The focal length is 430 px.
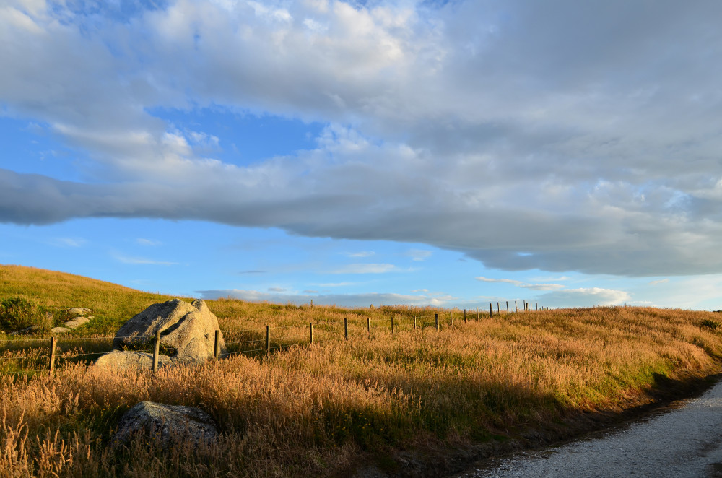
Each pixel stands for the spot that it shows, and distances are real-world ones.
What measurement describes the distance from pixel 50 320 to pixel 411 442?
24.0 metres

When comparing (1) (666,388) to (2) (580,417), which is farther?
(1) (666,388)

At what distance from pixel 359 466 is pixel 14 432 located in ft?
17.3

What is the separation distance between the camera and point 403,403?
357 inches

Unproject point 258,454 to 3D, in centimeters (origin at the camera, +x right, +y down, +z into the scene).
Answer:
(-164, 345, 689)

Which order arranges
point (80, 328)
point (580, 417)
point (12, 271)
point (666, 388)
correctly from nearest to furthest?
point (580, 417)
point (666, 388)
point (80, 328)
point (12, 271)

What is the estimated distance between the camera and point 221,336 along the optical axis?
19.2 m

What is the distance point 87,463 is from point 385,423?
4932 mm

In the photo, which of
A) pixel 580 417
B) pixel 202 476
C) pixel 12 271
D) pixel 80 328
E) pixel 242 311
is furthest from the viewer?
pixel 12 271

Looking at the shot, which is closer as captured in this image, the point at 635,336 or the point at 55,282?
the point at 635,336

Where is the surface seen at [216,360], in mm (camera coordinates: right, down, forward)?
(-4608, 3872, 13695)

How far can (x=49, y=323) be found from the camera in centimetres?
2350

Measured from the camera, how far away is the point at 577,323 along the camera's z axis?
1236 inches

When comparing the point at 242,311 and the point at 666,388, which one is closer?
the point at 666,388

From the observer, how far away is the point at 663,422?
12117mm

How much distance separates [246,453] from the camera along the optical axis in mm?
6938

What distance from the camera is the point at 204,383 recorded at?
928 centimetres

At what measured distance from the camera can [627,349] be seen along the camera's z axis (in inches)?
814

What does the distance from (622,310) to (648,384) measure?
29.4 m

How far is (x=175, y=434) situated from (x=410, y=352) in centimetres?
1048

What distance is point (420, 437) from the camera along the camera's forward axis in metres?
8.51

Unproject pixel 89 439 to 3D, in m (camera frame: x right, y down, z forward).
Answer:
(-4.60, 3.40, 7.30)

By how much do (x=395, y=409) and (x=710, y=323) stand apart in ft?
133
